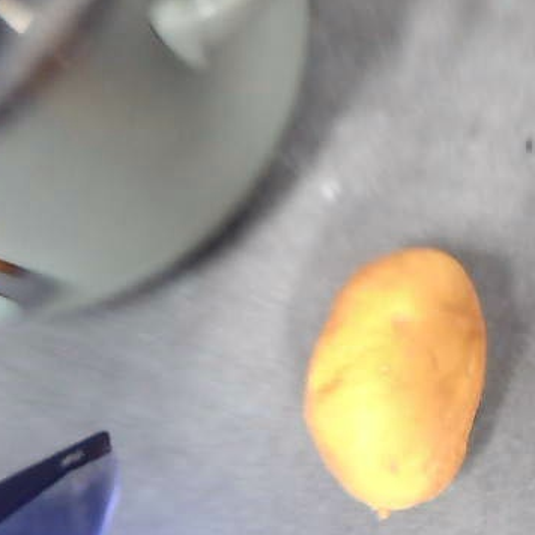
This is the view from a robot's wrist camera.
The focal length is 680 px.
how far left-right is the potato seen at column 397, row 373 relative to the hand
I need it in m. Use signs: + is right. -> 0.015
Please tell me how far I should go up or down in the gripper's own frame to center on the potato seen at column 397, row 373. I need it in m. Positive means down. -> 0.026
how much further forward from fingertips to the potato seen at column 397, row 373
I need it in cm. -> 8.8
